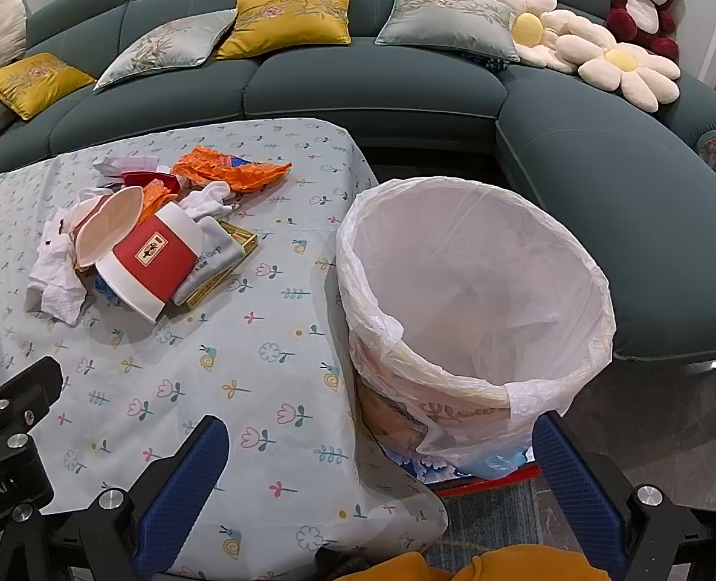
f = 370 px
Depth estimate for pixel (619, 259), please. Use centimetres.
about 47.3cm

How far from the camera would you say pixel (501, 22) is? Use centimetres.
about 93.5cm

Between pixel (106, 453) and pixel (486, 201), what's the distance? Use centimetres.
about 42.8cm

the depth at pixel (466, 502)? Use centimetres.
about 57.7cm

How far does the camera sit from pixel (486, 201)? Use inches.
about 15.1in

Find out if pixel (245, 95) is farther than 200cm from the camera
no

